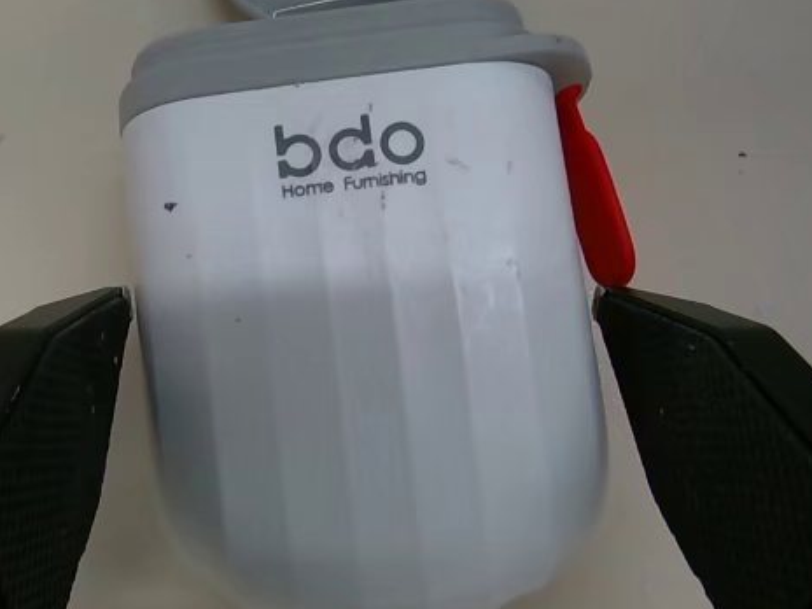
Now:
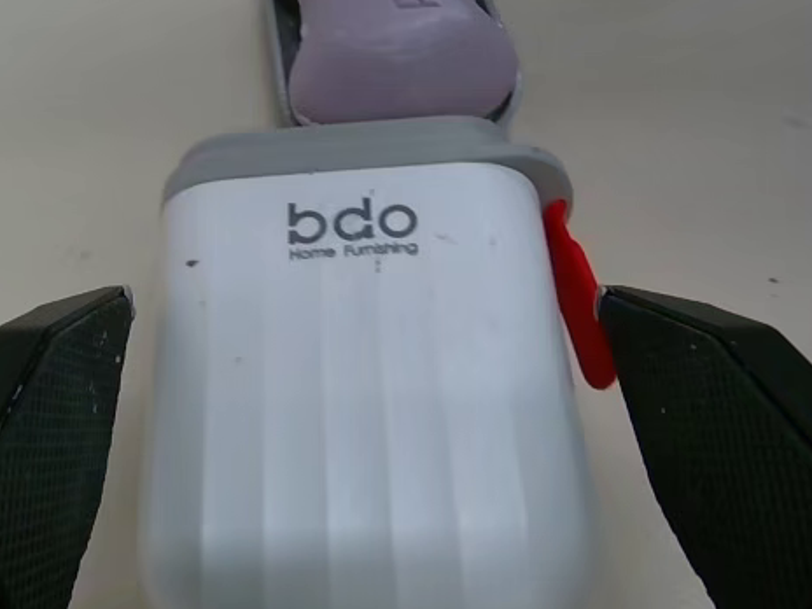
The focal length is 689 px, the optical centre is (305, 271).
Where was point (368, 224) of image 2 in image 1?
[368, 149]
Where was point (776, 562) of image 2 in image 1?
on the gripper
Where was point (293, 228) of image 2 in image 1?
[282, 158]
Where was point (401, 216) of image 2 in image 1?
[406, 136]
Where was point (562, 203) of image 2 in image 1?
[577, 89]
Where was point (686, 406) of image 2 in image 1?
on the gripper
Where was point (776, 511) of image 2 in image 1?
on the gripper
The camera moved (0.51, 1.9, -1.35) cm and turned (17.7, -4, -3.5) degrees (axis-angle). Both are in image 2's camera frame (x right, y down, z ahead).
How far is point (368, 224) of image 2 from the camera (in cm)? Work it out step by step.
In image 1: (368, 149)
Lens distortion: small
With the camera's turn undone = (368, 149) rotated by (-17.7, 4, 3.5) degrees = (418, 369)
Parallax in y = 369 - 224 = 145 px
Pixels from centre = 369 - 271 = 98 px
Depth = (focal length × move down - pixels from centre × move ahead) / parallax = (689 × 1.9 - 98 × (-1.35)) / 145 = (1309.1 - (-132.3)) / 145 = 1441.4 / 145 = 9.9 cm
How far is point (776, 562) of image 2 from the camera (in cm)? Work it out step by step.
In image 1: it moves with the camera, so can't triangulate
Depth ≈ 6.7 cm
